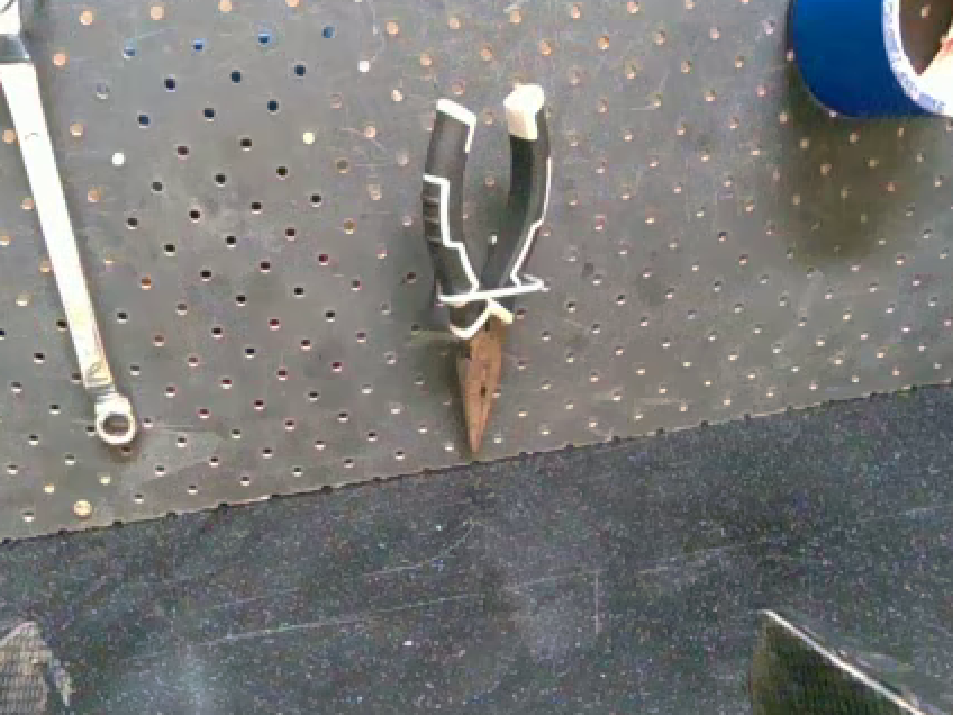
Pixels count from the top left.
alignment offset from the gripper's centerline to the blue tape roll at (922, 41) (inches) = right: 9, up: 3
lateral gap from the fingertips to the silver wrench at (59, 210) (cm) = left: 14
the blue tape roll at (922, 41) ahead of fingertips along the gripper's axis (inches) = 12
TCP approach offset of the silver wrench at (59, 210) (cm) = 21
